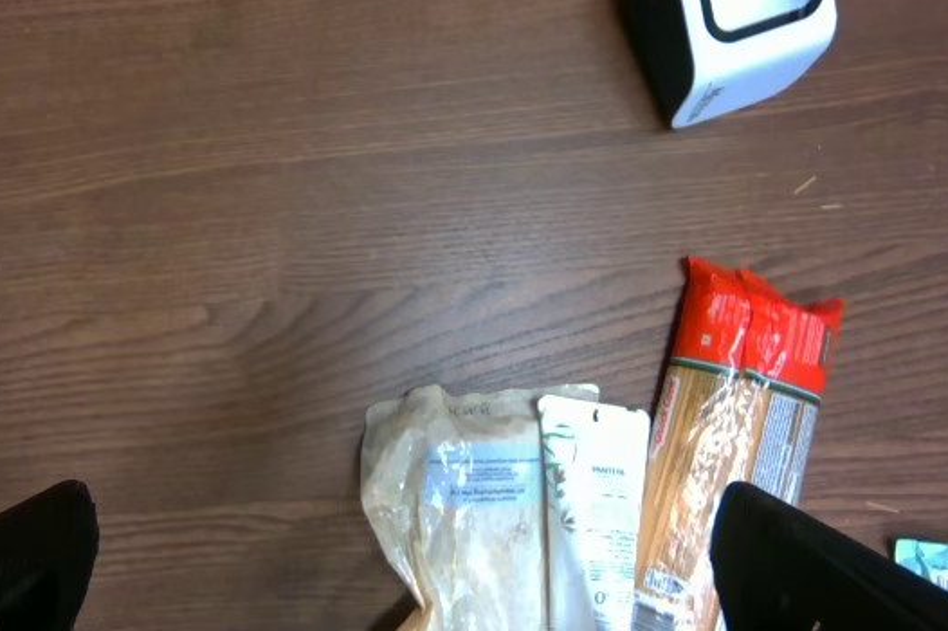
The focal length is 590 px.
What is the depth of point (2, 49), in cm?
39.0
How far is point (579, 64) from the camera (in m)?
0.390
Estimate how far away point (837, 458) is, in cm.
36.0
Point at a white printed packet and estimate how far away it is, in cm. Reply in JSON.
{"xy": [595, 433], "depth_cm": 33.7}
